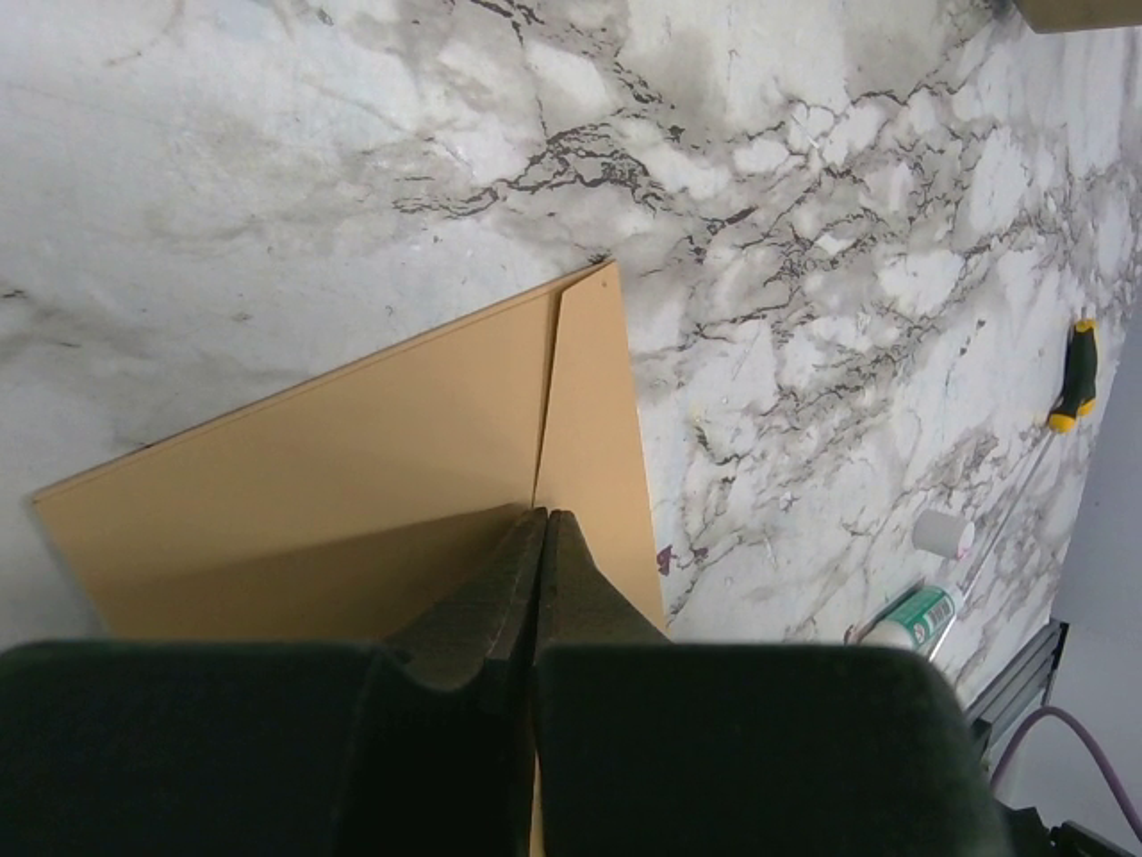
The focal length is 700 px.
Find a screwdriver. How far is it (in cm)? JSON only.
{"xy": [1076, 400], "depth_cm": 46.0}
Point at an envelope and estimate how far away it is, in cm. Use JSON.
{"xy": [318, 513], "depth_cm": 11.9}
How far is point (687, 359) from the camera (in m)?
0.18
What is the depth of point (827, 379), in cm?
23.4
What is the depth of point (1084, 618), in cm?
65.6
